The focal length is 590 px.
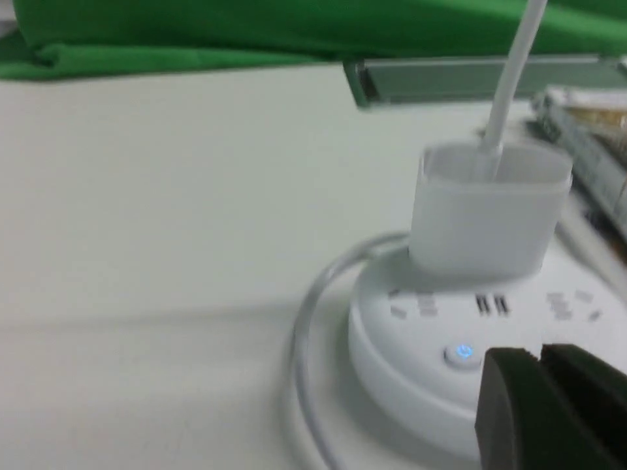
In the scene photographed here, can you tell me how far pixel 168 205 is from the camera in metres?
0.413

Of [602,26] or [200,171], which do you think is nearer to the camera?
[200,171]

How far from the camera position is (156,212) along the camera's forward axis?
406mm

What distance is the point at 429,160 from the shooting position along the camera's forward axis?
290 mm

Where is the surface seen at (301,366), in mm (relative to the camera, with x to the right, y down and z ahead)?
(-6, 66, 295)

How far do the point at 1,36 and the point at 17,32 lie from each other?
1.8 centimetres

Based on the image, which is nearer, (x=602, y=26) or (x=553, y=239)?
(x=553, y=239)

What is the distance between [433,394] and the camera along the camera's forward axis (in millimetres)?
253

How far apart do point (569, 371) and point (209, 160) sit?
0.389 m

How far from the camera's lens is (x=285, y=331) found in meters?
0.315

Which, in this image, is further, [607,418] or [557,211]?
[557,211]

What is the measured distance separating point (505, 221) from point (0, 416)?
0.257 metres

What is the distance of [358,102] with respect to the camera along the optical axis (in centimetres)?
54.3

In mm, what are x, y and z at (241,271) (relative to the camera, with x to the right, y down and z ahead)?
(-43, 22, 356)

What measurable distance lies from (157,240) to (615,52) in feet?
1.739

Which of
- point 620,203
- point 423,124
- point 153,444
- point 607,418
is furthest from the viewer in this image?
point 423,124

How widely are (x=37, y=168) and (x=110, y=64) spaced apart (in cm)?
18.4

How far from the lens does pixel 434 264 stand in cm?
30.2

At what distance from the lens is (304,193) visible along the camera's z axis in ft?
1.388

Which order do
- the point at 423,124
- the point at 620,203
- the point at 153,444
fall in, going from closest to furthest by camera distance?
the point at 153,444 < the point at 620,203 < the point at 423,124

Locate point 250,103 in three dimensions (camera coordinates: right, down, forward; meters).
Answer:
(-0.058, -0.121, 0.543)

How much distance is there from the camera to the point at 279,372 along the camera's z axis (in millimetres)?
294

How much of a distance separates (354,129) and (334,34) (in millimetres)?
174
